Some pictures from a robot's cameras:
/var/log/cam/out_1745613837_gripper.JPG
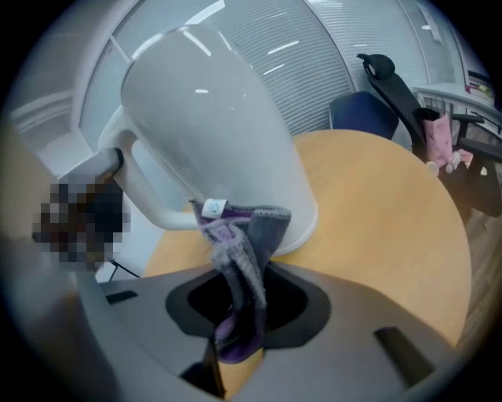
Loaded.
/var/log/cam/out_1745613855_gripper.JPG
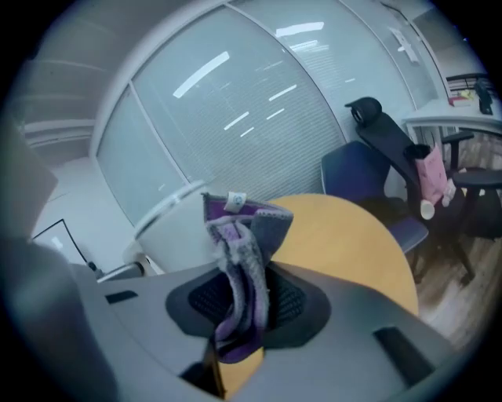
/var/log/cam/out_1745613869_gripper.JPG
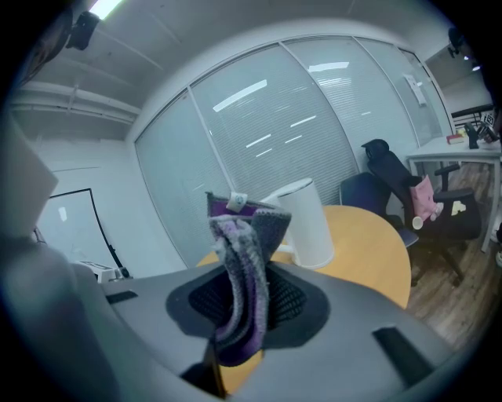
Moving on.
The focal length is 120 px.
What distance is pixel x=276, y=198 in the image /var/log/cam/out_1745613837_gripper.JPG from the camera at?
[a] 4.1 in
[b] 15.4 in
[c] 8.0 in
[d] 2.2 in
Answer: a
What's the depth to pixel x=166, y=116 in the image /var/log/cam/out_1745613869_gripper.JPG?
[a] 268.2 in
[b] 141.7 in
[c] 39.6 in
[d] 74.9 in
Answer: c
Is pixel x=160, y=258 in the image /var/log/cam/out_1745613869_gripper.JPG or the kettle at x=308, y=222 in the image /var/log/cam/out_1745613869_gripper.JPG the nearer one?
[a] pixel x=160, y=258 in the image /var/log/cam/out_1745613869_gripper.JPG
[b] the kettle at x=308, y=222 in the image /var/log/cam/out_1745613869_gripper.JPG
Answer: b
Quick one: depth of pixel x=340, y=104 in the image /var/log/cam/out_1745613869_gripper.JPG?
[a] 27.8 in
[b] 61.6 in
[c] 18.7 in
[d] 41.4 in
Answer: a
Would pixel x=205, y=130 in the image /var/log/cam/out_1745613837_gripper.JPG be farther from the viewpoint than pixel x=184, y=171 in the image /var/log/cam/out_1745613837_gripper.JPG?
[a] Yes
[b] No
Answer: b
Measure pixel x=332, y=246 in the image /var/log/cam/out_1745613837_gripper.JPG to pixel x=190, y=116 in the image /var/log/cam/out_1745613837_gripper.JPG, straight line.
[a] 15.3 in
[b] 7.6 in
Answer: b
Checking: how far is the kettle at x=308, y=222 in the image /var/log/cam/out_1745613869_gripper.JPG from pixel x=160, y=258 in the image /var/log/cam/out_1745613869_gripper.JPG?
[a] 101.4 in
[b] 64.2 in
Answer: b
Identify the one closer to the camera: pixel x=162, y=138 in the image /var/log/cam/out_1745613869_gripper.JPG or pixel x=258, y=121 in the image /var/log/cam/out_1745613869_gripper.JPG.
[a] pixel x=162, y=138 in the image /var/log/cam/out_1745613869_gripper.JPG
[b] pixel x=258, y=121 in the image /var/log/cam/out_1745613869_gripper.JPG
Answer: b
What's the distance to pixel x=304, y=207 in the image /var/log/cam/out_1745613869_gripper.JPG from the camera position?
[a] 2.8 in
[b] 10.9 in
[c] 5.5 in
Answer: b
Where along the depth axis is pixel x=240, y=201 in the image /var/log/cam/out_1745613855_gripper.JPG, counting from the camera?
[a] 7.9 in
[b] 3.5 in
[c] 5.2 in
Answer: b
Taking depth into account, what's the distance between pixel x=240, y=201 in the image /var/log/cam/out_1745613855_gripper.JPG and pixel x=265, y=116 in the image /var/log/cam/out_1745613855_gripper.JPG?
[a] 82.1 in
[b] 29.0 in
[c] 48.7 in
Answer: b
